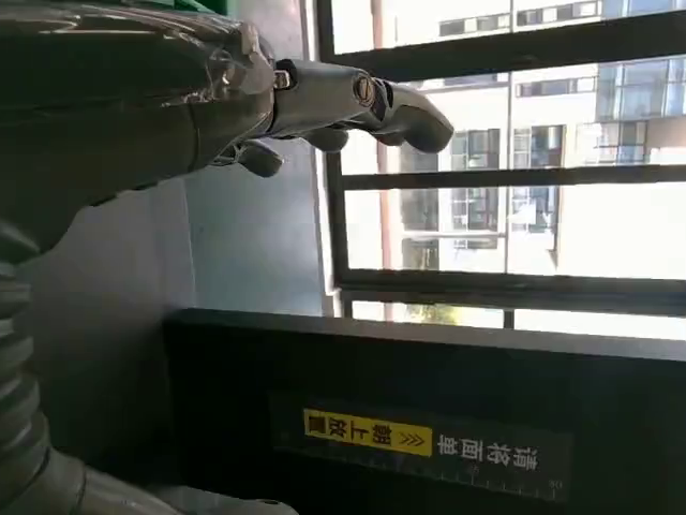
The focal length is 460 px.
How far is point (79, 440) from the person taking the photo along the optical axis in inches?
10.66

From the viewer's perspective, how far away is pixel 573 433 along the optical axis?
0.852ft

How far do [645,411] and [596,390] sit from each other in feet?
0.085

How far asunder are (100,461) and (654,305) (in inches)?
88.75

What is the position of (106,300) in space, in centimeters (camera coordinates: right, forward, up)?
(-15.2, 29.1, -2.8)

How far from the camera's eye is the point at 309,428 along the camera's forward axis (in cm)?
32.0

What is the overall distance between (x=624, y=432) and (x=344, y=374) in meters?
0.164

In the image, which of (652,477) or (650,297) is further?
(650,297)

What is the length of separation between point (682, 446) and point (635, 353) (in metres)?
0.054

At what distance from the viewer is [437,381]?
0.927 feet

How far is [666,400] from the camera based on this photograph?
24.2 centimetres

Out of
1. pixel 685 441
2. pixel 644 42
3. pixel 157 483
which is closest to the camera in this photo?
pixel 685 441

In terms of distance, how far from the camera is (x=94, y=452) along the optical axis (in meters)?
0.281

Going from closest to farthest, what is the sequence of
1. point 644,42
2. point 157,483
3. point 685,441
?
point 685,441 → point 157,483 → point 644,42

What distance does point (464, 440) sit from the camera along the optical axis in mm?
283

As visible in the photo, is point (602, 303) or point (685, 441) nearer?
point (685, 441)

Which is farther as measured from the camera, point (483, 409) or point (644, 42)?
point (644, 42)

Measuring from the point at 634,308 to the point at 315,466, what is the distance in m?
2.120

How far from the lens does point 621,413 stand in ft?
0.819

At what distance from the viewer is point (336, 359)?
304 mm

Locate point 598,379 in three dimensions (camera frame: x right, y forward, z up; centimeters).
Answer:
(14.0, 25.1, -6.7)

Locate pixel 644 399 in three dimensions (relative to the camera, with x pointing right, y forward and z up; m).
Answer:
(0.162, 0.245, -0.076)

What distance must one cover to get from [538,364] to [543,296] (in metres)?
2.073
